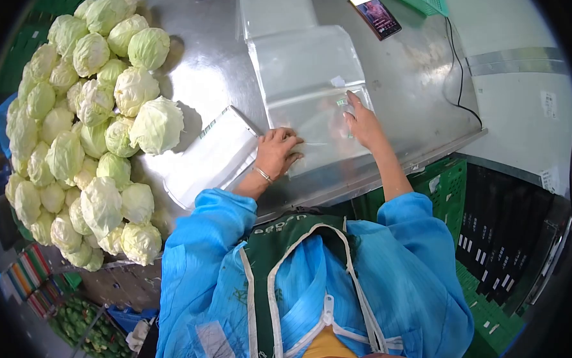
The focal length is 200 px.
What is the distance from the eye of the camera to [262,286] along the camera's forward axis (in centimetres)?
20.3

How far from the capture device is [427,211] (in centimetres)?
30.6

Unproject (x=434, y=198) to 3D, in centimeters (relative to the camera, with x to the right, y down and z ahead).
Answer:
(61.4, 8.2, 64.8)

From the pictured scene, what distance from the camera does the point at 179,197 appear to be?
1.525 ft

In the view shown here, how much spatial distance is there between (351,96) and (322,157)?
0.576ft

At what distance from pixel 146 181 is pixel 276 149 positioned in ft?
1.353

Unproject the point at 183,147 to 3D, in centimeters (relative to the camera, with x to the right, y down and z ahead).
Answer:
(-28.0, -8.5, 48.9)

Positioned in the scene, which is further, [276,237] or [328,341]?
[276,237]

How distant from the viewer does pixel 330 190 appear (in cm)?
51.6

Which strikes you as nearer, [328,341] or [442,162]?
[328,341]

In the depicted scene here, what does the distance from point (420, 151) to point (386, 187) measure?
0.865 ft

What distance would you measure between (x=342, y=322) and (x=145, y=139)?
0.470 meters

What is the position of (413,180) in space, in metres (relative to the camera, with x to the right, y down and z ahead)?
(0.488, 0.006, 0.647)

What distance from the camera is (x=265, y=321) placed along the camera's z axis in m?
0.160

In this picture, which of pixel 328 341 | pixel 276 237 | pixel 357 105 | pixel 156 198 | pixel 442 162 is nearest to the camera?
pixel 328 341

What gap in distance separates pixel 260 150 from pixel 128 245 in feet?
1.486

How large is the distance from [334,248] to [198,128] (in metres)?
0.427

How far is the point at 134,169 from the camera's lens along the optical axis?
47.9 cm

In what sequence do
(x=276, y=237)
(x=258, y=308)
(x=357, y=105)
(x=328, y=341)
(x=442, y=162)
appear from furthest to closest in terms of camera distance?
(x=442, y=162) > (x=357, y=105) > (x=276, y=237) > (x=258, y=308) > (x=328, y=341)

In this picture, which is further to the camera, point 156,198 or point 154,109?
point 156,198

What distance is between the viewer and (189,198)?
464 mm

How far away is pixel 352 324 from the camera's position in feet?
0.527

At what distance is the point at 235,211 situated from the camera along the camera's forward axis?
347 mm
